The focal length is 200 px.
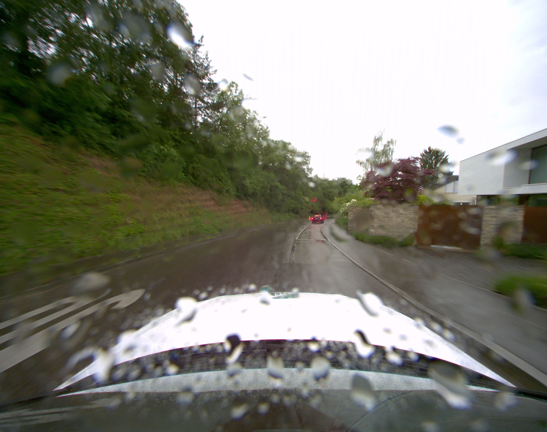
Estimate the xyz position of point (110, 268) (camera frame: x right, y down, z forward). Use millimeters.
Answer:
(-4657, 1486, 5694)

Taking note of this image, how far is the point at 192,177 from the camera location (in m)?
17.3

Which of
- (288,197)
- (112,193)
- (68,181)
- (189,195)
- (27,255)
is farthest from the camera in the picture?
(288,197)

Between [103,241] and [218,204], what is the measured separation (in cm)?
1275

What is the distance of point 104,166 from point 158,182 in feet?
10.1

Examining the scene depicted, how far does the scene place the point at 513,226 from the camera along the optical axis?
28.9 ft

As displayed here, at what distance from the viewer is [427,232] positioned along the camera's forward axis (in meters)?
10.1

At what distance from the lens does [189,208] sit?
49.8 ft

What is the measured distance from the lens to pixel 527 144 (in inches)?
525

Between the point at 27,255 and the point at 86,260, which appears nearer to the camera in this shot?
the point at 27,255

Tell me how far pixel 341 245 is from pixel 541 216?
8.08m

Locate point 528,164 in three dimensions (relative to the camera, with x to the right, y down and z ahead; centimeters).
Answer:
(1732, -345, 1409)

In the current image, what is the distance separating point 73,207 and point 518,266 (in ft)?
38.9

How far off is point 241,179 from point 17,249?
21.5m

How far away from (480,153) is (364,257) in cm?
1940

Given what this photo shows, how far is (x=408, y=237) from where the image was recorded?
10.1m

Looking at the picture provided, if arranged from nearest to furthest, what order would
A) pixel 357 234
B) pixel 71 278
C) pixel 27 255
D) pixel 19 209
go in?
pixel 71 278
pixel 27 255
pixel 19 209
pixel 357 234

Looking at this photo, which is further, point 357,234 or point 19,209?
point 357,234

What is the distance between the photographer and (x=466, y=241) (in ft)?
31.1

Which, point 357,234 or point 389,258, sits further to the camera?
point 357,234

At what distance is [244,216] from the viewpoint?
23.9 meters

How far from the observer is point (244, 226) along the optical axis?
74.3 ft

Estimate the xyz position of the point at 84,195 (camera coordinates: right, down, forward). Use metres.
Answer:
(-7.30, -0.74, 7.77)
